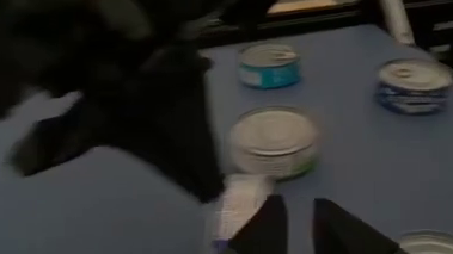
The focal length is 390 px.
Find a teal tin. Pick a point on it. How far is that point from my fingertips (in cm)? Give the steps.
Where the fingertips would meet: at (305, 218), depth: about 11.0 cm
Teal tin: at (270, 70), depth: about 49.6 cm
Forward = object depth - fingertip depth = 49.6 - 11.0 = 38.6 cm
Right of the fingertips: about -0.8 cm
Down from the fingertips: about -12.2 cm
Total distance = sqrt(forward^2 + right^2 + down^2) = sqrt(38.6^2 + (-0.8)^2 + (-12.2)^2) = 40.5 cm
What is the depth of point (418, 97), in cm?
43.0
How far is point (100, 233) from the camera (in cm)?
32.1
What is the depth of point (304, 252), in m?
0.297
